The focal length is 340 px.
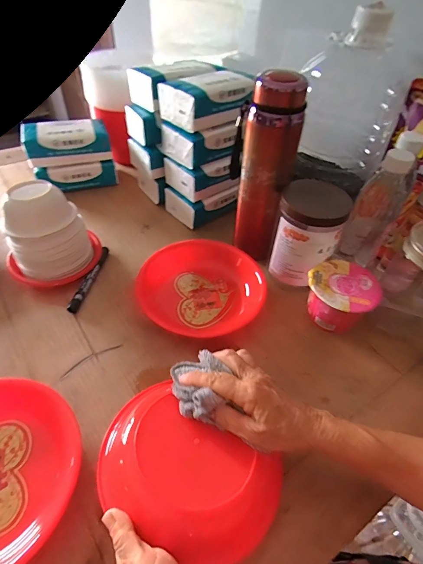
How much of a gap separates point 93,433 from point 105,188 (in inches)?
19.92

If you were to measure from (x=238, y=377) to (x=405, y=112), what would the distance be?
0.49m

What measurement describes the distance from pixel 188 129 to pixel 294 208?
21.4 cm

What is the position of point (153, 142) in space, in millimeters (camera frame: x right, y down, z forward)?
(-105, -251, 609)

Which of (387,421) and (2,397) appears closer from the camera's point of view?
(2,397)

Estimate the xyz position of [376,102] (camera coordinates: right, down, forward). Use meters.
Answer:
(0.273, -0.298, 0.559)

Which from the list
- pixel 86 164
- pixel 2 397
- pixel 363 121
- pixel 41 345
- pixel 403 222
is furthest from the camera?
pixel 86 164

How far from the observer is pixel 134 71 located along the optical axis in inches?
22.90

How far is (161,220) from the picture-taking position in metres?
0.66

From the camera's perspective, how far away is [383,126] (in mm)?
563

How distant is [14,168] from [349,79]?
0.70 meters

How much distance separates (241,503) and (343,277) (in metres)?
0.32

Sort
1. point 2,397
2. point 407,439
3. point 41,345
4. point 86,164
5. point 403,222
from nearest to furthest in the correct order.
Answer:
point 407,439 < point 2,397 < point 41,345 < point 403,222 < point 86,164

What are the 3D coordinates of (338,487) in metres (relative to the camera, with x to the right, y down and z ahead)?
(0.135, 0.220, 0.361)

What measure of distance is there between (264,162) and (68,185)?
0.44 metres

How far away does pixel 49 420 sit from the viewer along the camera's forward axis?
0.38 meters

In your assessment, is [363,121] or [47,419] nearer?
[47,419]

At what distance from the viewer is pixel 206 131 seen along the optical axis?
0.55 metres

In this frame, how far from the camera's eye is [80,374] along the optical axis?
1.445 feet

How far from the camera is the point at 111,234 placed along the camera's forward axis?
626mm

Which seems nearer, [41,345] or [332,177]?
[41,345]

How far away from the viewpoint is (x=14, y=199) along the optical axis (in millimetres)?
464

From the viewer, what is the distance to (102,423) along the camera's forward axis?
39.8cm
